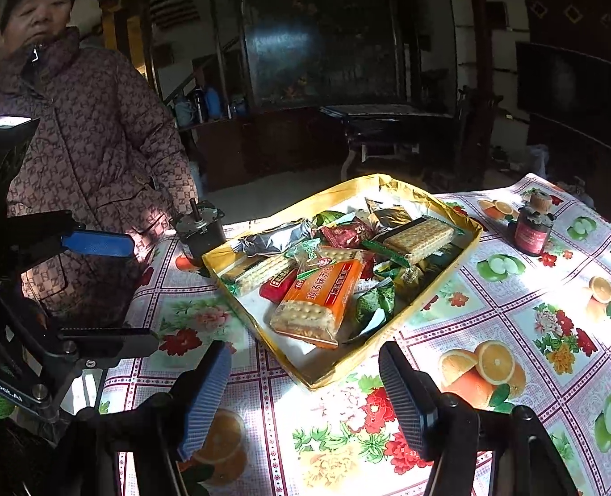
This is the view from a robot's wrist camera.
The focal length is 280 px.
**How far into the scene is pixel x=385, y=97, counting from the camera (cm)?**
284.0

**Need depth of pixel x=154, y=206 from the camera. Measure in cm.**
43.1

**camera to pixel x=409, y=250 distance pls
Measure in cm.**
24.6

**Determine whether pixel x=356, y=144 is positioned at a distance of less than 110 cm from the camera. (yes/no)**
no

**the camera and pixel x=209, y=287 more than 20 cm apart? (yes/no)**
yes

